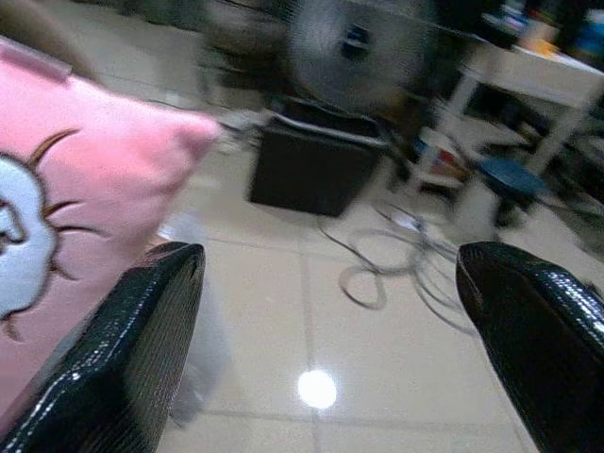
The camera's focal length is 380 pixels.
The image puts pixel column 169, row 277 at a depth of 75 mm.
Pixel column 584, row 365 sits 65 mm from the camera.
Pixel column 372, row 257 lies at roughly 1329 mm from the camera.
Of the two, pixel column 363, row 22 and pixel column 511, row 366, the farther is pixel column 363, row 22.
In this image, the depth of pixel column 61, row 175 is roughly 205 mm.
